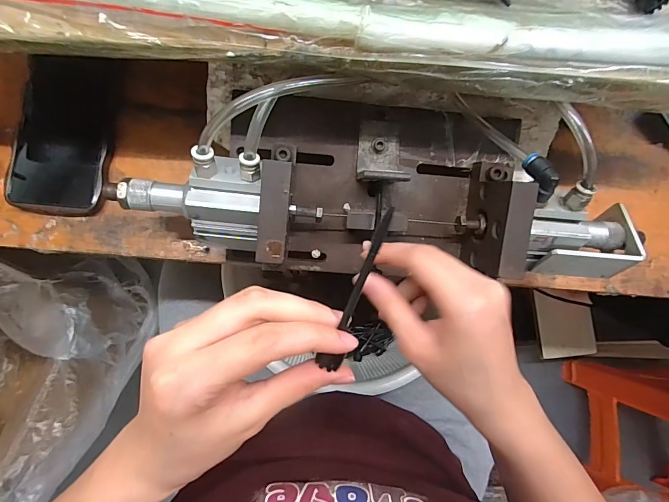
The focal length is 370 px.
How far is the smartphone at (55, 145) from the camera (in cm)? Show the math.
Edges: (80, 57), (49, 214)
Actual size parallel to the image plane ≈ 14.4 cm
Size in the image = √((80 - 49)² + (214 - 57)²) = 160 px
Distance = focal length · actual size / size in the image = 370 · 14.4 / 160 = 33.3 cm
